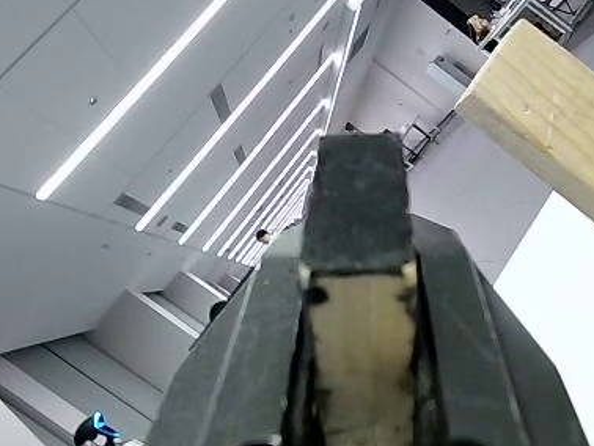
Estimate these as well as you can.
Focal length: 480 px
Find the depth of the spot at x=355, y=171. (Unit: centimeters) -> 7.4
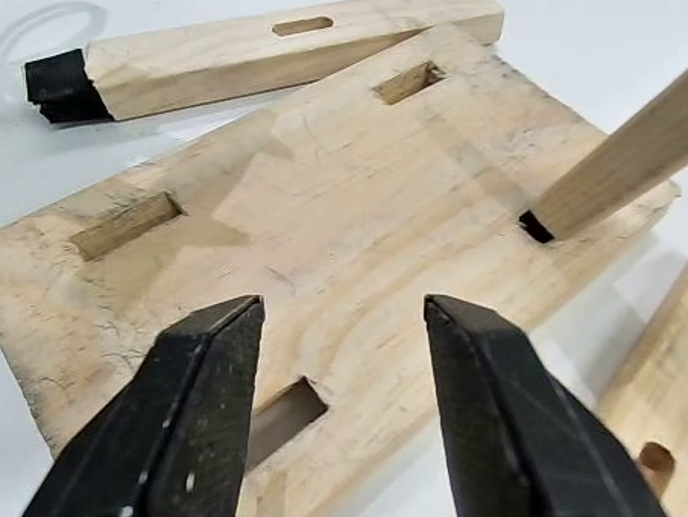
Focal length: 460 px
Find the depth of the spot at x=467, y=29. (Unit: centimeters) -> 25.7
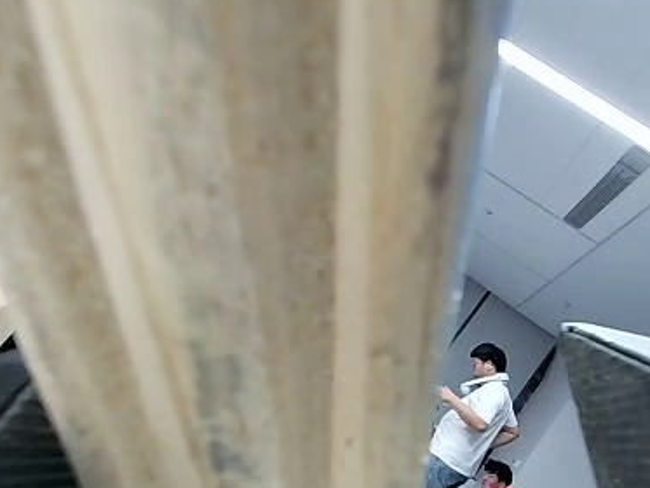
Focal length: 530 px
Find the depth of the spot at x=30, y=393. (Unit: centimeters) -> 6.5
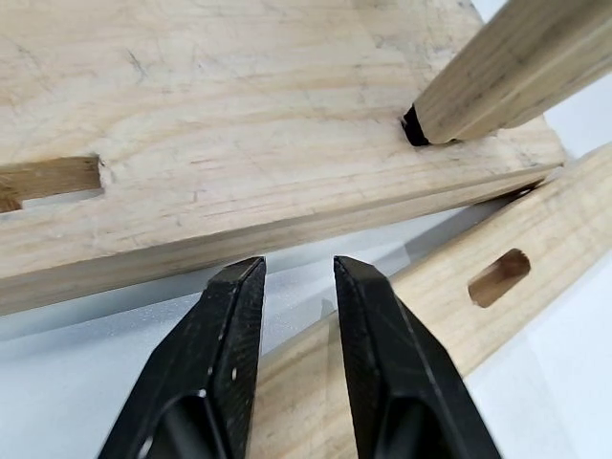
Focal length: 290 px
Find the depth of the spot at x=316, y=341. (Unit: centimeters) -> 9.1
